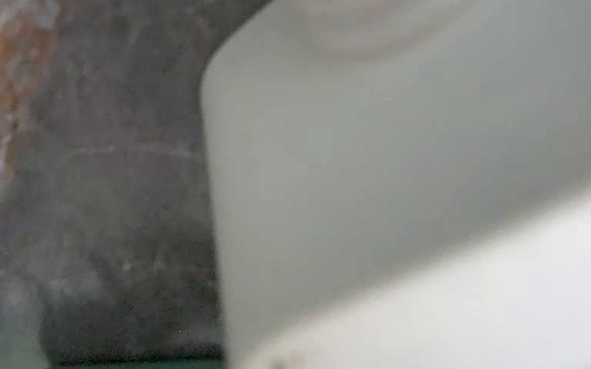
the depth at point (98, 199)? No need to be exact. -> Around 69 mm.
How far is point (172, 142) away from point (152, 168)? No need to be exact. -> Estimated: 5 mm.
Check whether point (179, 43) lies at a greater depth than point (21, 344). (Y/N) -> N
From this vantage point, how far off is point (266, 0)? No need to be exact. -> Maybe 53 mm.
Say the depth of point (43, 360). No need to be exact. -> Somewhere near 97 mm.
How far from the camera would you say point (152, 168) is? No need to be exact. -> 66 mm or so.
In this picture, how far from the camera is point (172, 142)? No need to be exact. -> Approximately 64 mm.
